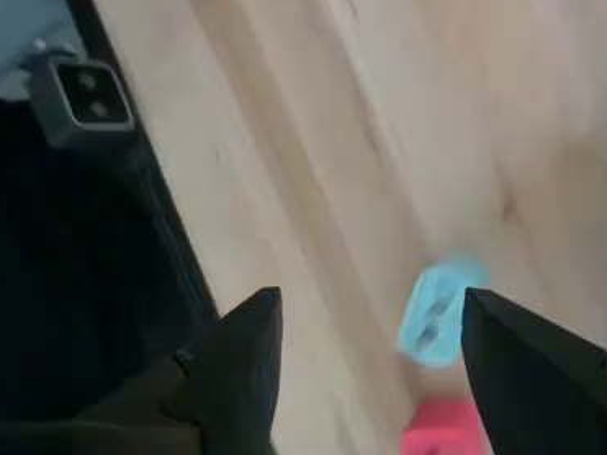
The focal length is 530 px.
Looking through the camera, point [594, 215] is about 240 millimeters away.
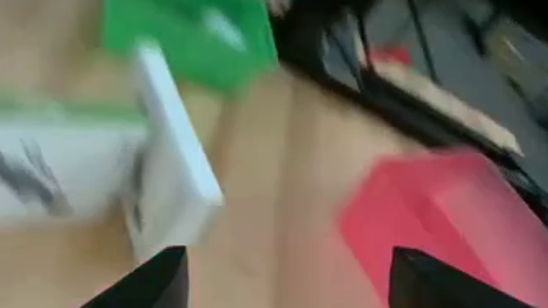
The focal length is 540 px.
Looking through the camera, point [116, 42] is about 429 millimeters away.
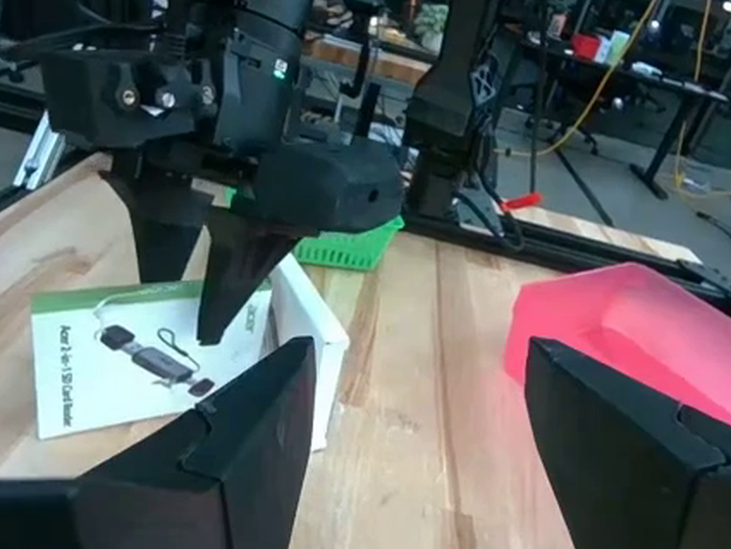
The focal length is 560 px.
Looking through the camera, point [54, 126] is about 223 millimeters away.
